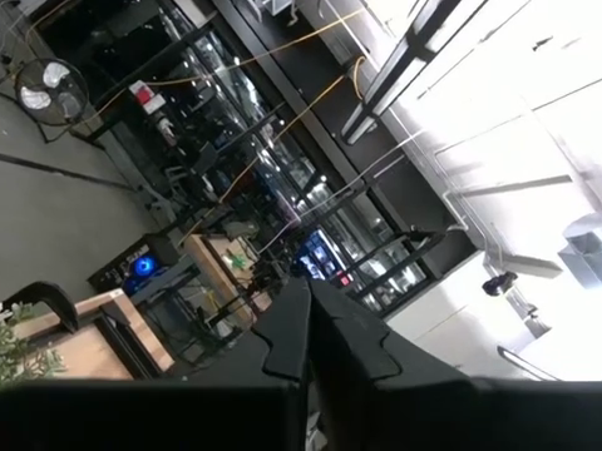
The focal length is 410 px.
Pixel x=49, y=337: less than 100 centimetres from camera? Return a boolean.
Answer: true
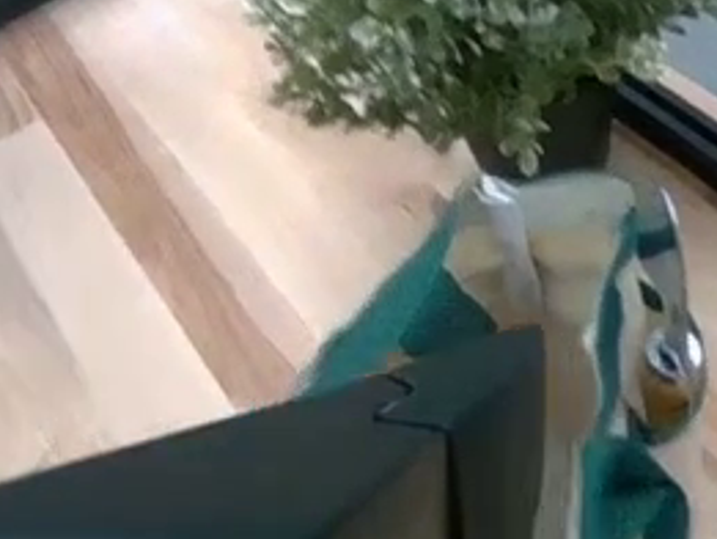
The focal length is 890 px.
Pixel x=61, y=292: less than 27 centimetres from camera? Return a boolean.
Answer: false
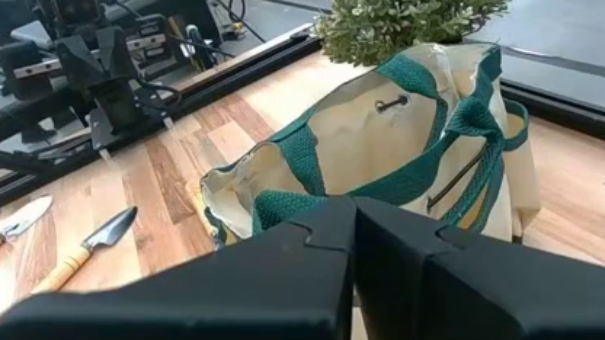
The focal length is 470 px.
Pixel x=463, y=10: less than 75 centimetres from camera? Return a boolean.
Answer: true
